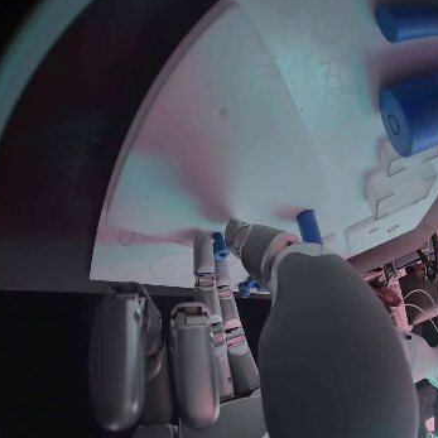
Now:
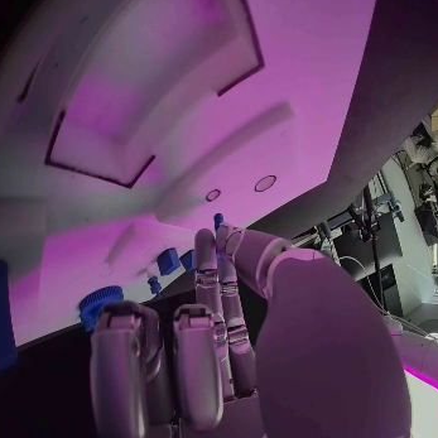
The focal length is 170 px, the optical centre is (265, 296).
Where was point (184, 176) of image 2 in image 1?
[369, 217]
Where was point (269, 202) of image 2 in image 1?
[383, 238]
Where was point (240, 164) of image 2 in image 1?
[391, 218]
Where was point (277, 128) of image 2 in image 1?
[410, 206]
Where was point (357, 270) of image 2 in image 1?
[420, 312]
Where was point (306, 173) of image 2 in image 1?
[407, 223]
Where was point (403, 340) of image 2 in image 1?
out of view
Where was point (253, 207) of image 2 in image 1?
[376, 240]
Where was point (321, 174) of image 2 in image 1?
[413, 224]
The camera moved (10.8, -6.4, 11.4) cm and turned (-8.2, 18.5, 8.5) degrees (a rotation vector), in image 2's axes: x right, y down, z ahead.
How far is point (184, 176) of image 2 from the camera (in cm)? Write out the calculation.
In image 1: (369, 217)
Lens distortion: too large to triangulate
Depth ≈ 9.2 cm
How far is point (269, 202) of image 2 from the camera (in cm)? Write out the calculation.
In image 1: (383, 238)
Lens distortion: too large to triangulate
Depth ≈ 19.6 cm
